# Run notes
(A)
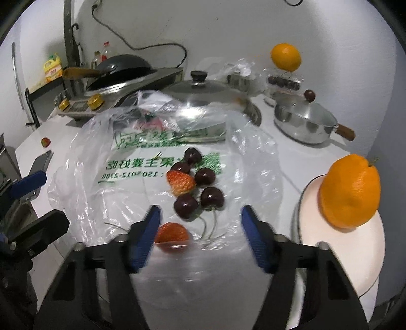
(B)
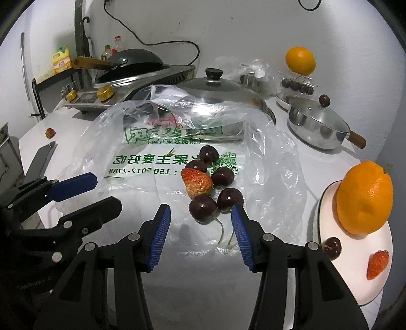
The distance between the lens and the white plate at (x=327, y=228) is 13.4 centimeters.
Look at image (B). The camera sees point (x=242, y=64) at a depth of 41.7 centimeters.
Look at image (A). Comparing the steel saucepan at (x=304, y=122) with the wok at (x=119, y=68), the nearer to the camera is the steel saucepan.
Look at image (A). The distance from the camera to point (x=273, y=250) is 6.6 centimeters.
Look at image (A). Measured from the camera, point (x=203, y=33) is 45.0 centimeters away.
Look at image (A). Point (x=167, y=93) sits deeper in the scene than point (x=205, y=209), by 15.7 centimeters.
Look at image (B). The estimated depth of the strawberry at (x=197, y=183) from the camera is 16.7 centimeters.
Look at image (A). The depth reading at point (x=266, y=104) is 44.4 centimeters.
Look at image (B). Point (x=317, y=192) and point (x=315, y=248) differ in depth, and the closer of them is point (x=315, y=248).
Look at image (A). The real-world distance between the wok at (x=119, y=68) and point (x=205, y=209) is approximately 53.4 centimeters.
